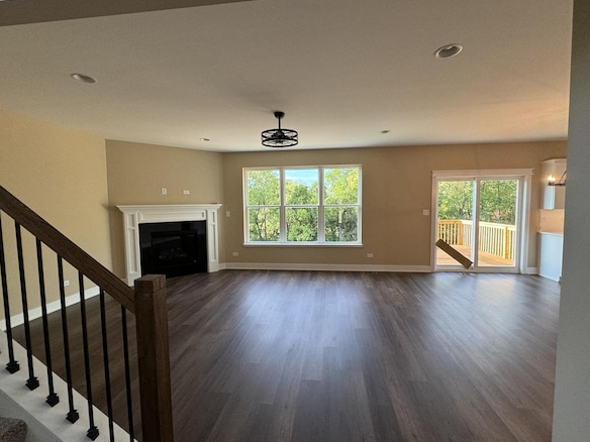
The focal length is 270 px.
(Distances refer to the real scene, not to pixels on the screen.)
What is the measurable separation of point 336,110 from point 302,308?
106 inches

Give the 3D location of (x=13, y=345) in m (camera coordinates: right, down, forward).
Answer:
(-1.49, 0.66, 1.47)

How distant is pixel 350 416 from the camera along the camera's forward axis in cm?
184

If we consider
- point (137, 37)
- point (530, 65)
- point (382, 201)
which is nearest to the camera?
point (137, 37)

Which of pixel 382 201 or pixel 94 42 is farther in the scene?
pixel 382 201

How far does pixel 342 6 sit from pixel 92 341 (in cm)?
379

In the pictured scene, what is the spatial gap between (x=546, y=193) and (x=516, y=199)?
1.56 ft

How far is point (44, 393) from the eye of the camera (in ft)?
4.42

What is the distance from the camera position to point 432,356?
254 cm

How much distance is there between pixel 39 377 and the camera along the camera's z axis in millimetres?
1402

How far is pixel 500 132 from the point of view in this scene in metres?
4.49

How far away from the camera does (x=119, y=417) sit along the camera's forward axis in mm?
1880

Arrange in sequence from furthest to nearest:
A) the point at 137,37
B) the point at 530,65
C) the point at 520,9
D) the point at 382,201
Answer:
the point at 382,201, the point at 530,65, the point at 137,37, the point at 520,9

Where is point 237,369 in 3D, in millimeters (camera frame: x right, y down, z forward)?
(-499, 1316, 2396)

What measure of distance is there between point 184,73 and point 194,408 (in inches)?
106

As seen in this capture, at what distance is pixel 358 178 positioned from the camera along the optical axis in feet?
19.5

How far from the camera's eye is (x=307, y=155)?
19.7 ft

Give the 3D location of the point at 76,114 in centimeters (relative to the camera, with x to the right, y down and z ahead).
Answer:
(-277, -135, 351)

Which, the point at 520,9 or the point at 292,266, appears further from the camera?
the point at 292,266

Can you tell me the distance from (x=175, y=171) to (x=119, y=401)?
4420 mm

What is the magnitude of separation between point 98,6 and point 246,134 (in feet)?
11.0

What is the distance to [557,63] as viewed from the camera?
2215mm
